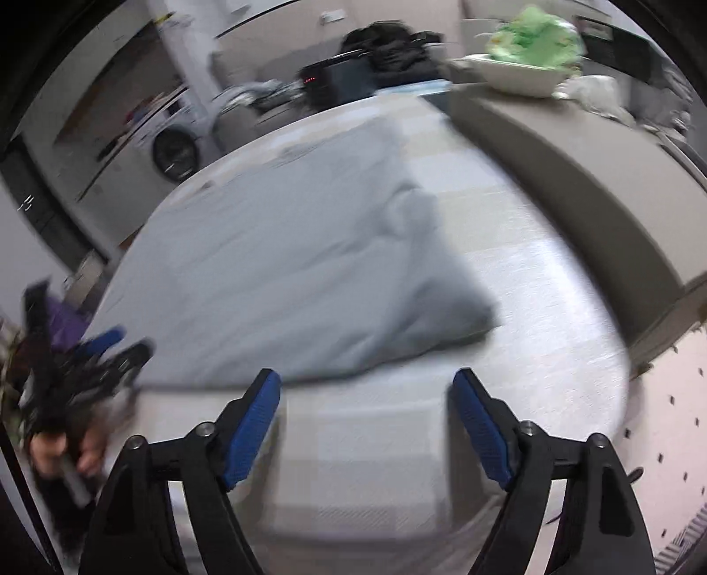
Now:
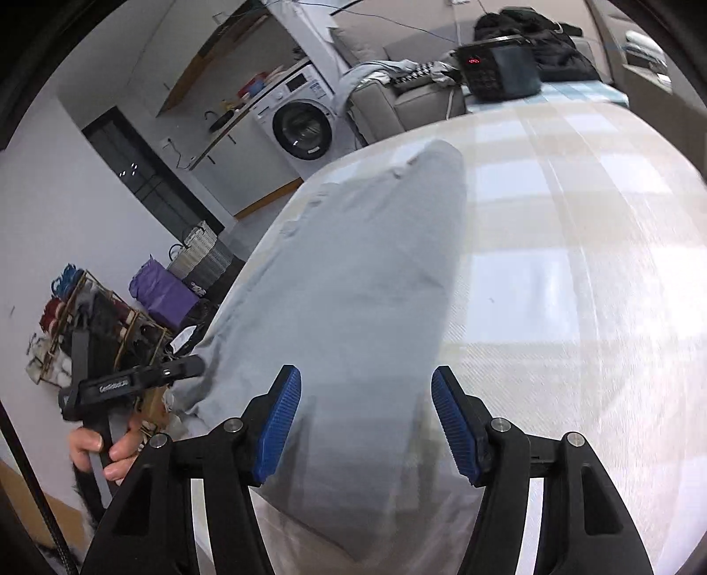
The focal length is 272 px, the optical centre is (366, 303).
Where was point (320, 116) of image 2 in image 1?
[190, 142]
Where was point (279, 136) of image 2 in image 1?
[156, 162]
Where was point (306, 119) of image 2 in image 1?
[179, 144]
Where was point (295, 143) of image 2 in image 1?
[169, 168]
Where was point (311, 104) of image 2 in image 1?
[182, 130]
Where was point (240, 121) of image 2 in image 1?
[124, 148]
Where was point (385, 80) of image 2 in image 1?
[249, 101]
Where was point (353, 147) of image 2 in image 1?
hidden
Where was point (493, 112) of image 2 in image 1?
[288, 126]
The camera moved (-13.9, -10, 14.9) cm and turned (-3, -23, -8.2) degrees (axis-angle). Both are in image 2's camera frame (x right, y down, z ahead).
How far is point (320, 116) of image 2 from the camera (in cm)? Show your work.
Match in image 1: (190, 142)
Lens distortion: too large to triangulate
Depth by eye: about 164.4 cm
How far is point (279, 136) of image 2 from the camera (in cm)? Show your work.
Match in image 1: (156, 162)
Lens distortion: too large to triangulate
Depth by eye: about 184.2 cm
